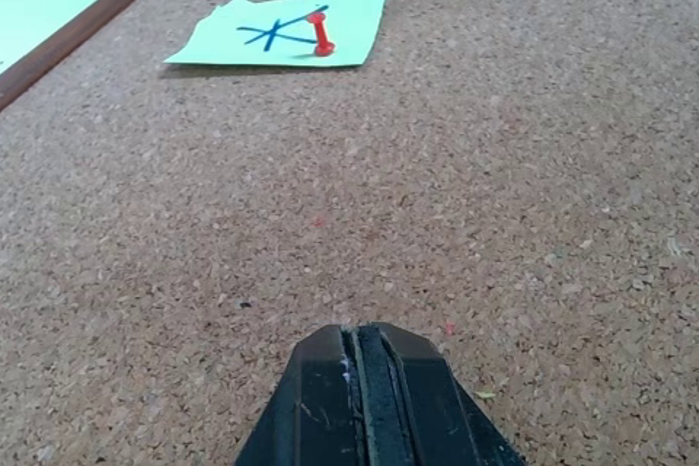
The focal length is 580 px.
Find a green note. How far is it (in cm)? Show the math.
Location: (267, 34)
Edges: (186, 43), (377, 23)
Apparent size = sqrt((377 - 186)^2 + (43 - 23)^2) = 192 px
Physical size ≈ 7.3 cm
Distance = focal length * physical size / apparent size = 580 * 7.3 / 192 = 22.1 cm
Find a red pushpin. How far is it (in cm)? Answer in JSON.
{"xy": [325, 48], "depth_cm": 19.6}
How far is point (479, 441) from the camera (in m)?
0.070
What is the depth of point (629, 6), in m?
0.185
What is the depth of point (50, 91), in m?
0.212
